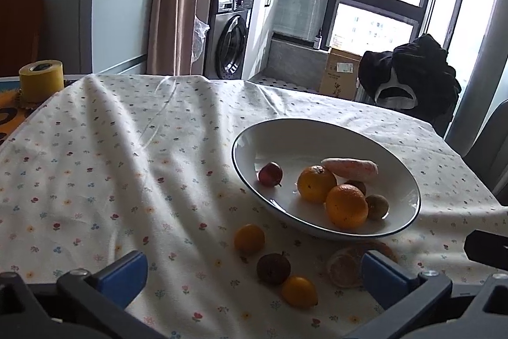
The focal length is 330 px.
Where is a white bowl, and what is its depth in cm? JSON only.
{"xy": [292, 143], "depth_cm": 39.2}
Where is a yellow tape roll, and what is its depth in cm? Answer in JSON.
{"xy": [41, 78], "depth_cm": 41.5}
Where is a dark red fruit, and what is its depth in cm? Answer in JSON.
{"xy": [270, 175], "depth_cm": 32.7}
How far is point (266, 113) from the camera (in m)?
0.494
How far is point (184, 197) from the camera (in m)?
0.304
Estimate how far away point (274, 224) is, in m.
0.299
